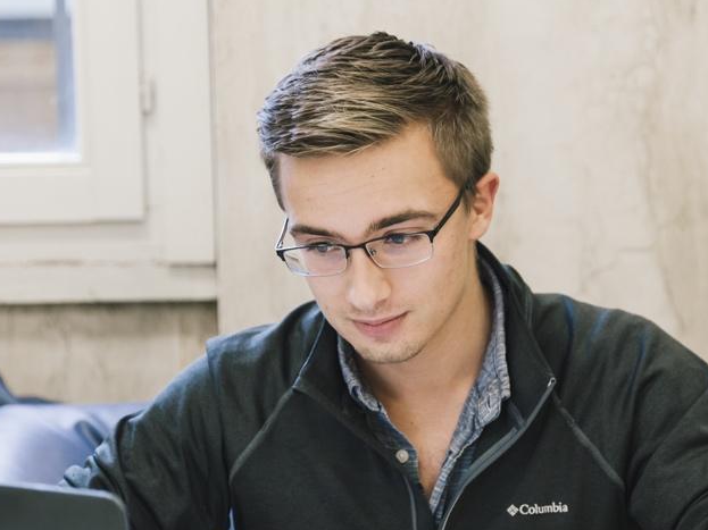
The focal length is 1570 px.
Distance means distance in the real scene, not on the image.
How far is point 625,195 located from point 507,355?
79 cm

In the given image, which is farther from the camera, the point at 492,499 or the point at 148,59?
the point at 148,59

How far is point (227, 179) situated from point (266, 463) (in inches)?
32.2

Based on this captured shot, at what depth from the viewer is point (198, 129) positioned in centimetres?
257

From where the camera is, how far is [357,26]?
2.52 meters

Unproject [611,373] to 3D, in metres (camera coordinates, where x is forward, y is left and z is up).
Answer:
(1.77, -0.29, -0.12)

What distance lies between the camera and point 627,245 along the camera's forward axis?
2.50 metres

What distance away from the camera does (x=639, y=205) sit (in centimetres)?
250

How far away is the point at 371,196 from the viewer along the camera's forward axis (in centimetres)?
165

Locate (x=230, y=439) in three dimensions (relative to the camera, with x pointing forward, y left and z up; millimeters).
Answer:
(1816, 144, -204)

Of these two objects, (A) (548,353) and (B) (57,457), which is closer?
(A) (548,353)

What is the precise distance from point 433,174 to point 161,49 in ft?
3.24

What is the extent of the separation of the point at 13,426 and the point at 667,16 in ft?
3.88

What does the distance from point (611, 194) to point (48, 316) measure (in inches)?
37.1

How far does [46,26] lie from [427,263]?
1.19 m

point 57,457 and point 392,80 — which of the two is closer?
point 392,80

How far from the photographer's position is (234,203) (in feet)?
8.28

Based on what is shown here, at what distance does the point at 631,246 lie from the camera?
2.50m

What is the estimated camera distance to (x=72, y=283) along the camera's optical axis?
8.43ft

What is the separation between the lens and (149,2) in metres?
2.57

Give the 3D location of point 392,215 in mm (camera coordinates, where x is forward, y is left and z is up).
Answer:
(1650, -41, 52)
